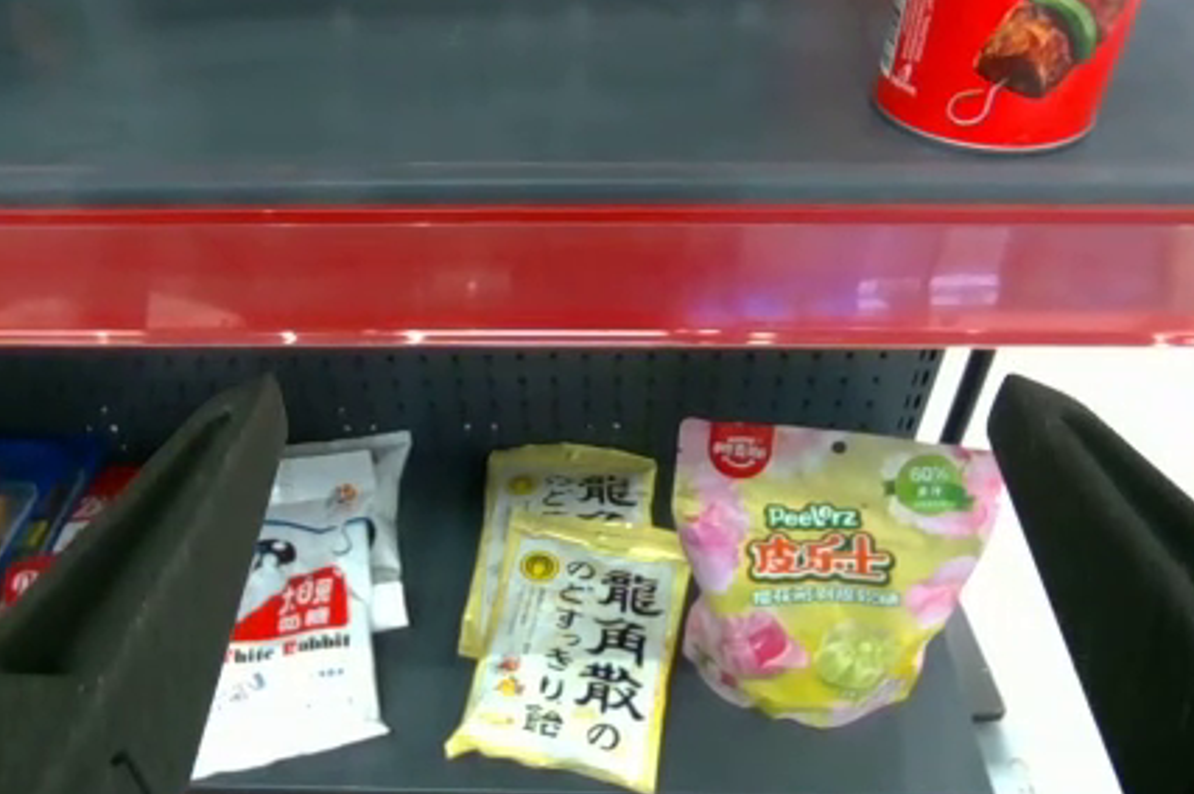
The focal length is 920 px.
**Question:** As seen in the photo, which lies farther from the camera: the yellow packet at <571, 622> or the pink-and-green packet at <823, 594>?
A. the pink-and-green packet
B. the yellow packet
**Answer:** B

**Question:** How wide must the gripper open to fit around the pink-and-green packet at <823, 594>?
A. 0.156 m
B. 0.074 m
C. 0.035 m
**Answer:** A

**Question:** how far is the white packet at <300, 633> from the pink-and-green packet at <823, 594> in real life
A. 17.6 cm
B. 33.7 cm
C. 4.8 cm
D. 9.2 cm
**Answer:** B

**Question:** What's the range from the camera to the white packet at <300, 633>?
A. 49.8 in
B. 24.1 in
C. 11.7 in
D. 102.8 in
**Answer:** B

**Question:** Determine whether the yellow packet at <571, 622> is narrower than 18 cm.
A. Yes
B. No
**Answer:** A

